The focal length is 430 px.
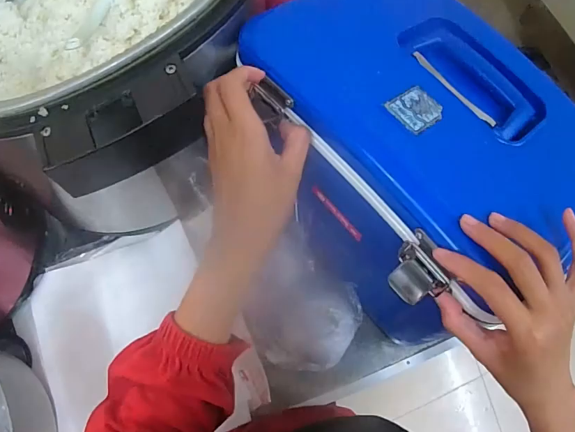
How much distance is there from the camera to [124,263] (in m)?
0.54

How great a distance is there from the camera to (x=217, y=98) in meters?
0.30

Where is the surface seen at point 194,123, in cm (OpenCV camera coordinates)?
(-7.2, -7.3, 32.7)

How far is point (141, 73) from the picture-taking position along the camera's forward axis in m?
0.29

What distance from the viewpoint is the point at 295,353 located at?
1.520ft

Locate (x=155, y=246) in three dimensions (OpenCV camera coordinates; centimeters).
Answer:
(-17.5, 3.7, 55.2)

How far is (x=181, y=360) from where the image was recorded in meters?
0.29

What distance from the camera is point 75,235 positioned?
586 millimetres

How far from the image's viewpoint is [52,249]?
554 millimetres

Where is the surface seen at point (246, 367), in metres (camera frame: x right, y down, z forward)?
(-0.050, 0.177, 0.484)

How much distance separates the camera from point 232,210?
0.29 m

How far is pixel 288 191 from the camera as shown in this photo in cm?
29.5
